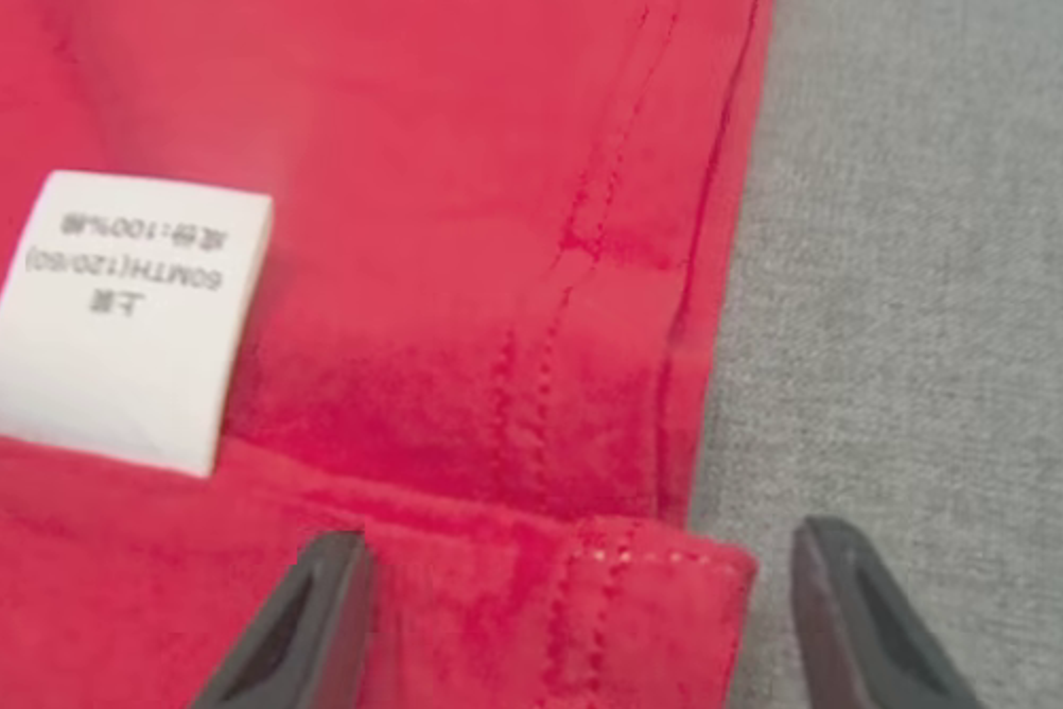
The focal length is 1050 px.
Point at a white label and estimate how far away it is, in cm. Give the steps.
Pixel: (126, 327)
Edge pixels: (93, 454), (150, 179)
Size in the image = √((150 - 93)² + (454 - 179)²) = 281 px
True size ≈ 3.1 cm
Depth = focal length × true size / size in the image = 1050 × 3.1 / 281 = 11.6 cm
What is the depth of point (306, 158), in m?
0.145
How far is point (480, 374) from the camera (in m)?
0.112
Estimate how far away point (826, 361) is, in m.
0.131
